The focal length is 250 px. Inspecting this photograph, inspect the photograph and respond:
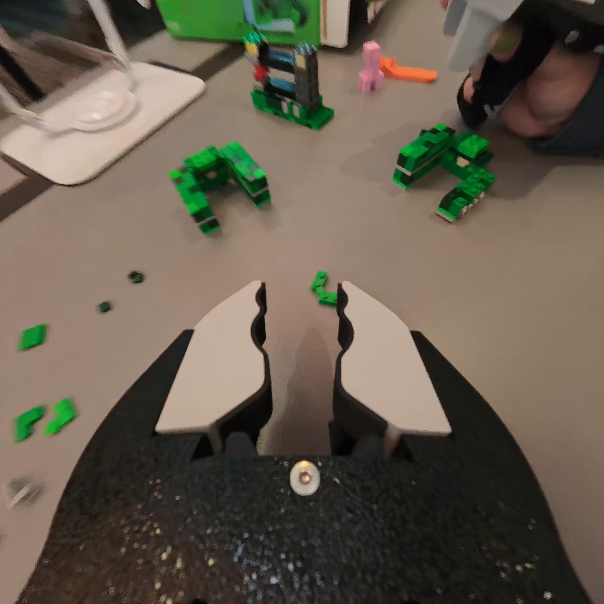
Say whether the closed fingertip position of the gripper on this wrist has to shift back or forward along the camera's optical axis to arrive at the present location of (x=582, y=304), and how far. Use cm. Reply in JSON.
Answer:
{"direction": "forward", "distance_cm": 2.7}

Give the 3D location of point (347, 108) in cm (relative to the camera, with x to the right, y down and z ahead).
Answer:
(5.3, -22.3, 29.2)

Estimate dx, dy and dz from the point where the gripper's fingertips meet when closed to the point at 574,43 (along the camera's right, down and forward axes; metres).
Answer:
(0.166, -0.149, 0.010)

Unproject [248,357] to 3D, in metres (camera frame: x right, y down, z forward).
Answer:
(-0.017, 0.018, 0.082)

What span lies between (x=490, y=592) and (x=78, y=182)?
1.291ft

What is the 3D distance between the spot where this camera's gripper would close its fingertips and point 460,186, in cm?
16.2

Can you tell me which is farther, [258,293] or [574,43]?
[574,43]

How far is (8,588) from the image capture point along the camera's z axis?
13.2cm

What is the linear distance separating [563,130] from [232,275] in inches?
11.47

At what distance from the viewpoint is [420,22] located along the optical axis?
1.210 feet

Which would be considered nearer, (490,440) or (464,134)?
(490,440)

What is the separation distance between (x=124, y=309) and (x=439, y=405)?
0.734ft

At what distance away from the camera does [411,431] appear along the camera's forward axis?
6.2 cm

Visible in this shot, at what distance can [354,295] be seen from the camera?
0.114 metres

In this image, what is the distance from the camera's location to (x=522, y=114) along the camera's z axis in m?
0.219

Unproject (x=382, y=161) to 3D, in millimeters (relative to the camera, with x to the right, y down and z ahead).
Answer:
(79, -138, 249)

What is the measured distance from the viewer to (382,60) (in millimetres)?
308

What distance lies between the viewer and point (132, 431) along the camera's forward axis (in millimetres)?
61

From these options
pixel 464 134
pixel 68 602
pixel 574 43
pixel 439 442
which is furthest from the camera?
pixel 464 134

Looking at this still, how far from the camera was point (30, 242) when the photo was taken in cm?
24.3

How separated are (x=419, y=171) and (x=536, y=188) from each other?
100mm

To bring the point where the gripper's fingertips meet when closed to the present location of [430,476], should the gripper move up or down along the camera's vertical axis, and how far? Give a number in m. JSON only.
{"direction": "down", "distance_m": 0.043}

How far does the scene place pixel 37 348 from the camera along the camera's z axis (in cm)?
19.2

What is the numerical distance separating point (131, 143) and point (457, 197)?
1.141ft

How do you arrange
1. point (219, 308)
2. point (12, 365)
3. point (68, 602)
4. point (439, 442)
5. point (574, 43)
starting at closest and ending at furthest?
point (68, 602)
point (439, 442)
point (219, 308)
point (574, 43)
point (12, 365)

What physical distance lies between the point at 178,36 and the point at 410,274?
543 millimetres

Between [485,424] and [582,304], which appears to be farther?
[582,304]
